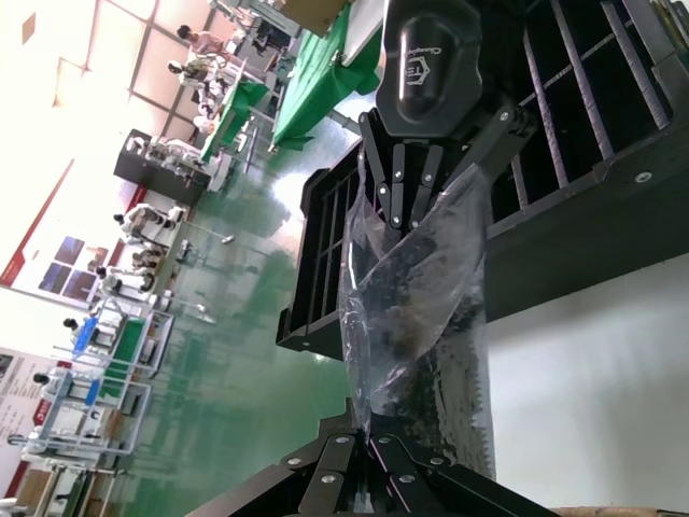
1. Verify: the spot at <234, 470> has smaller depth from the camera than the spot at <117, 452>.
Yes.
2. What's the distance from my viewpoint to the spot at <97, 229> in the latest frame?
About 7.24 m from the camera.
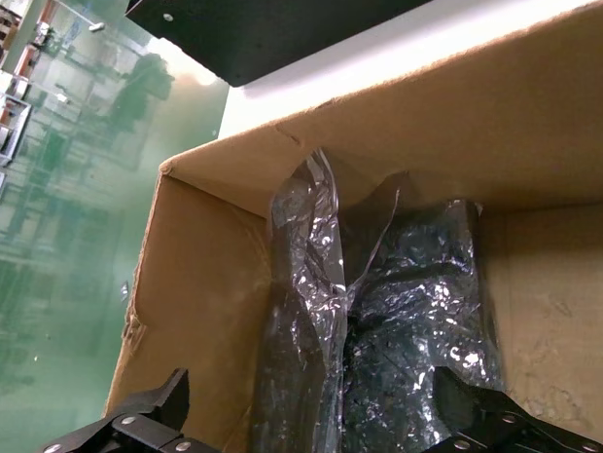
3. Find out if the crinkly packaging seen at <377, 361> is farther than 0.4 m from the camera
No.
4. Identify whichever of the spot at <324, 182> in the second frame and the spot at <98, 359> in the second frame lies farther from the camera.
The spot at <98, 359> in the second frame is the farther one.
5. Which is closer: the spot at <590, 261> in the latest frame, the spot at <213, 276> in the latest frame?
The spot at <590, 261> in the latest frame sits closer.
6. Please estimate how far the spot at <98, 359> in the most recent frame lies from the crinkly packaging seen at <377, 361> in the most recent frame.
approx 2.36 m
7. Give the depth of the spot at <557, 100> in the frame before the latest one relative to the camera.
The camera is 0.42 m from the spot at <557, 100> in the frame before the latest one.
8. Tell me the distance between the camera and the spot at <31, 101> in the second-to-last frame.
Estimated at 6.97 m.
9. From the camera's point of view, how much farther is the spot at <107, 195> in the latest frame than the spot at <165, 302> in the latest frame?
The spot at <107, 195> in the latest frame sits 2.50 m further back.
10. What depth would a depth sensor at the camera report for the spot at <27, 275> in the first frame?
Its depth is about 6.58 m.
